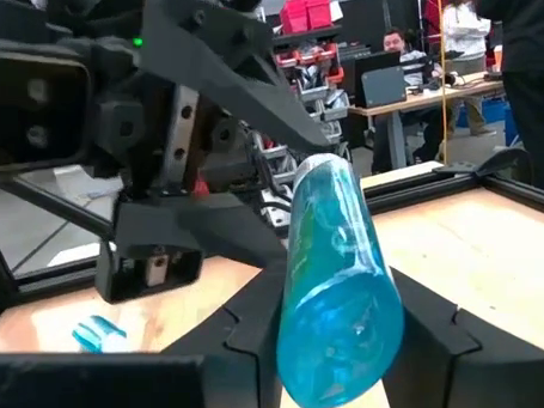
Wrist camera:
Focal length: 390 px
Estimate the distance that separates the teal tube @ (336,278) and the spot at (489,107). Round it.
380 cm

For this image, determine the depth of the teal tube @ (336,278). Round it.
7 cm

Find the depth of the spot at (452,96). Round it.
207 cm

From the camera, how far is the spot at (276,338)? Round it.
7 cm

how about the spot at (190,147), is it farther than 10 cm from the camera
yes

